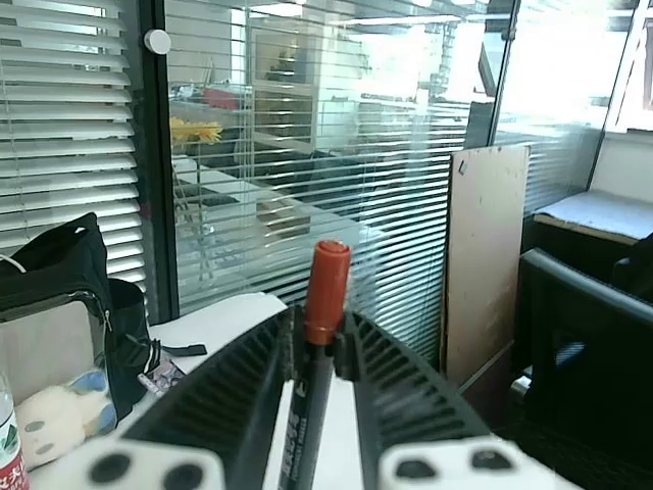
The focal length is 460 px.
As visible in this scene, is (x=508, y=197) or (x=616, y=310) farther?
(x=508, y=197)

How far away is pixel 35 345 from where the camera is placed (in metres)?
0.434

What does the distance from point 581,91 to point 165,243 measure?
1.499 meters

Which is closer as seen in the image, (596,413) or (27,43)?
(27,43)

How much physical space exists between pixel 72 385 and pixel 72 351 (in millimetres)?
36

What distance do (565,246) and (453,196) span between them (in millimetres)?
613

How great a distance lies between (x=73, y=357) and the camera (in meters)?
0.464

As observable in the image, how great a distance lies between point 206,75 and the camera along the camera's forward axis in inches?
28.03

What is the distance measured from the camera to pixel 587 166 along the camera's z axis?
1801 mm

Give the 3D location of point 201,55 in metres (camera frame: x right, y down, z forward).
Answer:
(-0.204, -0.286, 0.696)

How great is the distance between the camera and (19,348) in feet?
1.389

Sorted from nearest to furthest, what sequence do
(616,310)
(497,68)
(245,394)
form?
(245,394), (616,310), (497,68)

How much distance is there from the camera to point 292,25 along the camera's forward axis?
2.580ft

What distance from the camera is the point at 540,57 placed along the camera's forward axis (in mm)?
1335

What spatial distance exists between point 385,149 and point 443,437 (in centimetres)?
99.2

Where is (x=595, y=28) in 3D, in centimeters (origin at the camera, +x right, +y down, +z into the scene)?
(85.7, -72.0, 152.6)

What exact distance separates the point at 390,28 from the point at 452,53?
0.762ft

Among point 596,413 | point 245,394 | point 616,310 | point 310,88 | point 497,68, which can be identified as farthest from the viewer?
point 497,68

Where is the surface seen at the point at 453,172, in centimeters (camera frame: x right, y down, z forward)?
(28.4, -17.8, 111.9)

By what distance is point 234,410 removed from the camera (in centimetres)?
9.4

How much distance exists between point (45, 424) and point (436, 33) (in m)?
1.020

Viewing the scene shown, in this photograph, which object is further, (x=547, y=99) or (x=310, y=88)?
(x=547, y=99)

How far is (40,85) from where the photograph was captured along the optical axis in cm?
57.2
